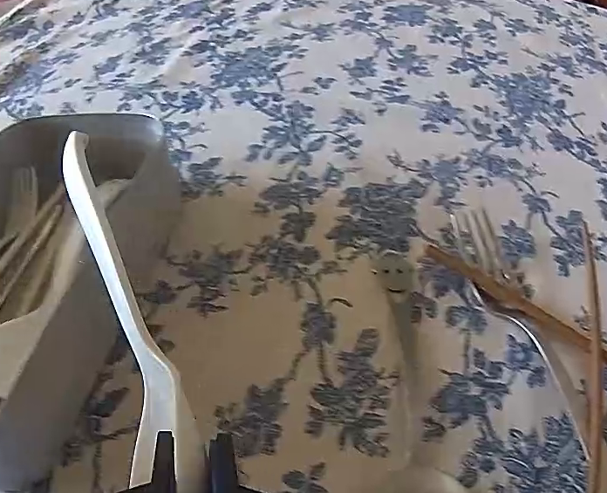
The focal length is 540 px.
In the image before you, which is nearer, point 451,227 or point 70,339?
point 70,339

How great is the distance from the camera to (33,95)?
436 mm

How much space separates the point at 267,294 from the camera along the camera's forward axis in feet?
0.871

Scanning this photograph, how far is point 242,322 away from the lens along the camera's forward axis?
0.831 feet

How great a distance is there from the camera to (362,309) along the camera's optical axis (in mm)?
256

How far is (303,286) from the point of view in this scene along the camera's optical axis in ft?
0.877

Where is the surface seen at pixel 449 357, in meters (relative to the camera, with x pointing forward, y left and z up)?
(0.237, -0.068, -0.048)

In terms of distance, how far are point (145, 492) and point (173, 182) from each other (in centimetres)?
22.8

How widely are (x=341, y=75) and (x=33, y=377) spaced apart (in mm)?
329

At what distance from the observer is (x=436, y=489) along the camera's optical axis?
193mm

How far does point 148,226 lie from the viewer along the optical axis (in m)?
0.268

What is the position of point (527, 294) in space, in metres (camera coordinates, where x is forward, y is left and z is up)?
(0.259, -0.116, -0.021)

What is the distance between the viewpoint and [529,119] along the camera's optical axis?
36.6 centimetres

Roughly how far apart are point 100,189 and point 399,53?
280mm

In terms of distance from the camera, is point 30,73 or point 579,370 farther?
point 30,73

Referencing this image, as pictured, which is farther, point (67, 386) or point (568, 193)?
point (568, 193)

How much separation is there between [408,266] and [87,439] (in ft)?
0.580
